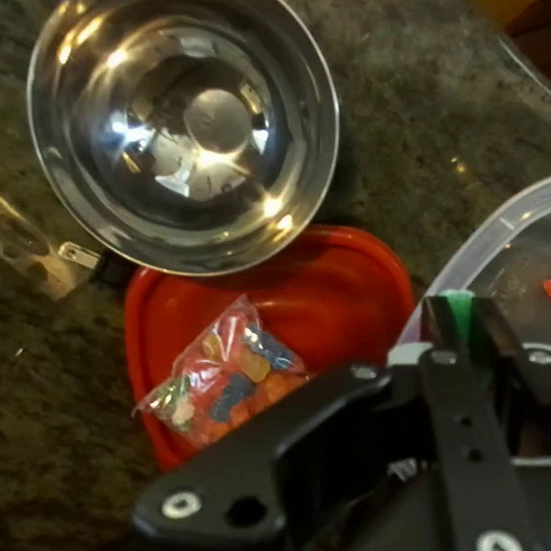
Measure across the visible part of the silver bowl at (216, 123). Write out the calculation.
Real span ~ 11.9 cm
Edge pixels: (33, 137), (337, 137)
Apparent span = 337 - 33 = 304 px
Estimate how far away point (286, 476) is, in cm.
9.5
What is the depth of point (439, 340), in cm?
14.0
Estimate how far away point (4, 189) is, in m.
0.288
